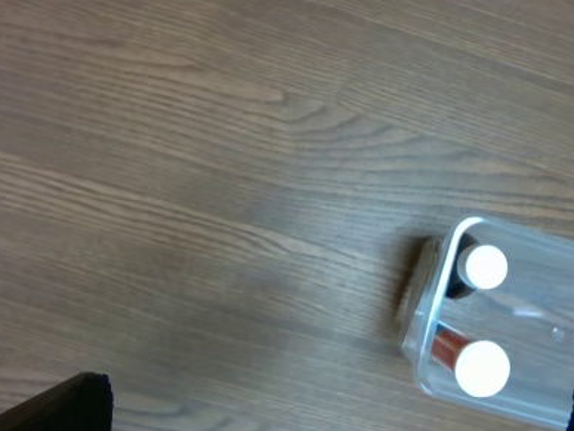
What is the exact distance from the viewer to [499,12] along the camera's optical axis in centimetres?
44.5

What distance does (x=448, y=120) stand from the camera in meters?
0.434

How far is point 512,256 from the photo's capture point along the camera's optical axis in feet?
1.390

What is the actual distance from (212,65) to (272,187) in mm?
118

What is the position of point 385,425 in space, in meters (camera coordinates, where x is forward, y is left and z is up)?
(0.409, -0.086, -0.185)

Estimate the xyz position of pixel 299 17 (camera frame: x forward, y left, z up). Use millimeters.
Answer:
(439, -12, 178)

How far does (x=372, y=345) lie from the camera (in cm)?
41.4

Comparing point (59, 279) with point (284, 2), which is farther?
point (284, 2)

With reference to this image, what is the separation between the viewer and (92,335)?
1.344 ft

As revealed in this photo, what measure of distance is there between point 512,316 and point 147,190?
0.343 meters

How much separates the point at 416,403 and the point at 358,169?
0.703 feet

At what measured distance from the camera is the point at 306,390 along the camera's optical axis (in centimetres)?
41.0

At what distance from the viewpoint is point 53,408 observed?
0.265ft

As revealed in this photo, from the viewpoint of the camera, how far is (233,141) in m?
0.427

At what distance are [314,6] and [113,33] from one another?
0.577ft

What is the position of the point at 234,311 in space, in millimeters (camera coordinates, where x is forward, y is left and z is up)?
(414, 44, -82)

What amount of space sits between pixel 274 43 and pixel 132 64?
0.123 metres

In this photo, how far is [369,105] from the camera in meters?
0.433

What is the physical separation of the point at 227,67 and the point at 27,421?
392 mm
